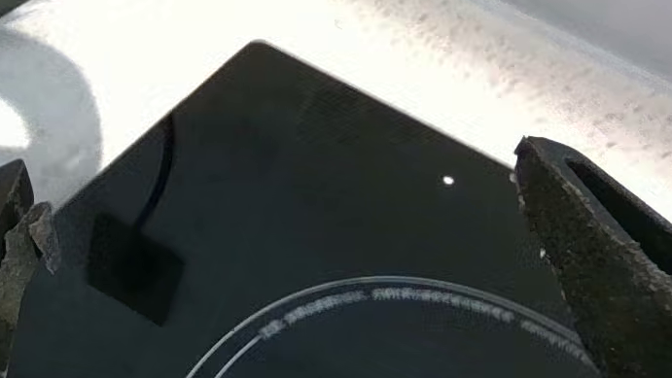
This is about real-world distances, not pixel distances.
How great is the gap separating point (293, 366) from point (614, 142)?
0.219m

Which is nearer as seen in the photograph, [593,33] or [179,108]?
[179,108]

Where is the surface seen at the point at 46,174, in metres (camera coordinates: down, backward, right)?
(-0.005, -0.202, -0.099)

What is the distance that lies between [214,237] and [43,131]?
0.076 m

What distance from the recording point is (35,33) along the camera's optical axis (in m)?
0.251

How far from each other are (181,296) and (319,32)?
7.02 inches

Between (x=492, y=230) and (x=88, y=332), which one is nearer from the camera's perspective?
(x=88, y=332)

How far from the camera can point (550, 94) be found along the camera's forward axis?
1.103 ft

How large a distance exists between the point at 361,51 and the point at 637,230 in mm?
234

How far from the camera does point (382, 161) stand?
26.7 centimetres

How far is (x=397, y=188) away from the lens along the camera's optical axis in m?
0.257

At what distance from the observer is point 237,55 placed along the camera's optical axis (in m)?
0.286

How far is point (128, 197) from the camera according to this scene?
206mm

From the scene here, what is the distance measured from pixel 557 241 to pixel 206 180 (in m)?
0.140

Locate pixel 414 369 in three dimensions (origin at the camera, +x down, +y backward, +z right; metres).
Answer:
(0.056, -0.198, 0.023)

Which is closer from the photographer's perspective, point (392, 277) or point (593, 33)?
point (392, 277)

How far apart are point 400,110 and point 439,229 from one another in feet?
0.235

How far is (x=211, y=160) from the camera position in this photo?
0.232 m

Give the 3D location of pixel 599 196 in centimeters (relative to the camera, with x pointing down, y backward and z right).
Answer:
(0.1, -10.8, 4.2)

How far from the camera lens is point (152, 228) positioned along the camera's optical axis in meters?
0.200

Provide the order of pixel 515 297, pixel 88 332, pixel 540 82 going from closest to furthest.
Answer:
pixel 88 332 < pixel 515 297 < pixel 540 82

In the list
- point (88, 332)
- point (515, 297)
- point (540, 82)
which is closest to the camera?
point (88, 332)

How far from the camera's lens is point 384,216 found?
0.800 feet
